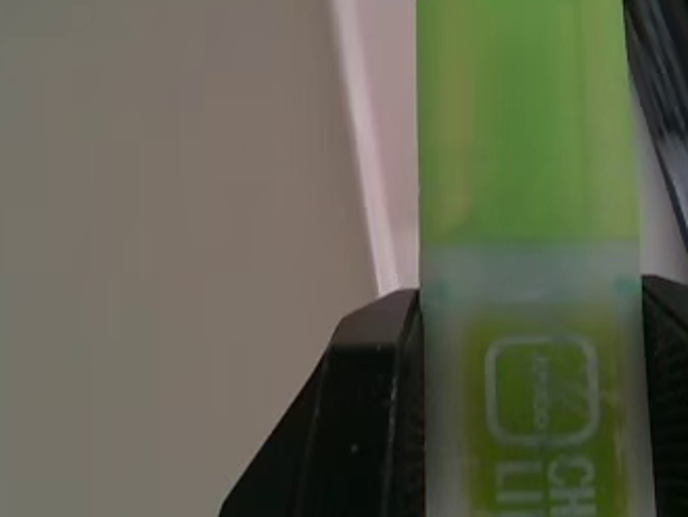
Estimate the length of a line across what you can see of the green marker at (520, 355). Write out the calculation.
Real size ≈ 2.3 cm
Edge pixels: (427, 357), (641, 354)
Apparent size = √((641 − 427)² + (357 − 354)²) = 214 px
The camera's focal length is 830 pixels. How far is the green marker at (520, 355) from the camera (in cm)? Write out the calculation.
Depth = focal length × real size ÷ apparent size = 830 × 2.3 ÷ 214 = 8.9 cm
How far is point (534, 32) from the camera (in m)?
0.10
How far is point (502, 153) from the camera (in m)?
0.09
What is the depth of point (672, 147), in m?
0.18
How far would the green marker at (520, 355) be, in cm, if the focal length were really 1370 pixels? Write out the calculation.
Depth = focal length × real size ÷ apparent size = 1370 × 2.3 ÷ 214 = 14.7 cm
